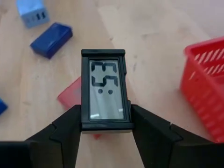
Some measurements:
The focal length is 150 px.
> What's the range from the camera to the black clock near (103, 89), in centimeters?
10.6 centimeters, roughly.
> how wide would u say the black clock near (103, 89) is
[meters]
Just about 0.031 meters.
